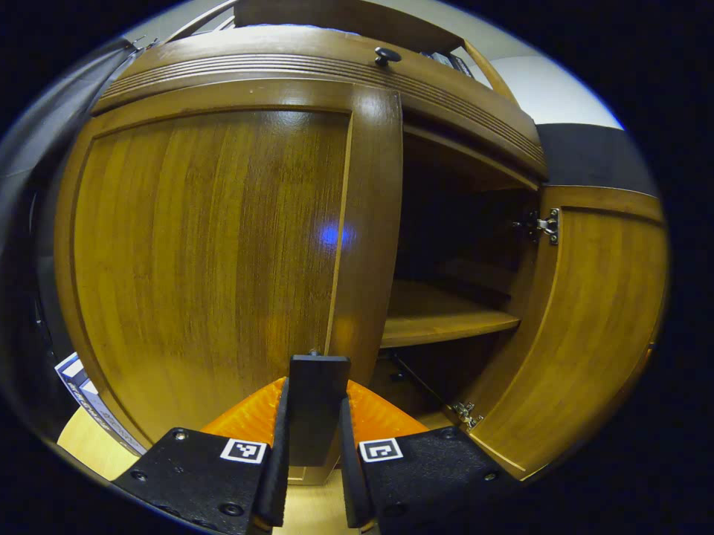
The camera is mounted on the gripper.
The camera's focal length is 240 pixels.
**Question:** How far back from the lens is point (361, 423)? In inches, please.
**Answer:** About 3.2 inches

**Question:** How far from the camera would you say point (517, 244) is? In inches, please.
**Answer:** About 11.6 inches

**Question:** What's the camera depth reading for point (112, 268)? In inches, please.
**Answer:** About 3.9 inches

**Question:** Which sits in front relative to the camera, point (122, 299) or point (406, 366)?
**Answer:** Point (122, 299)

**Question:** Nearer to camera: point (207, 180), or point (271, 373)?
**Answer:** Point (207, 180)

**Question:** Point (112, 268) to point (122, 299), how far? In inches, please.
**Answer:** About 1.1 inches

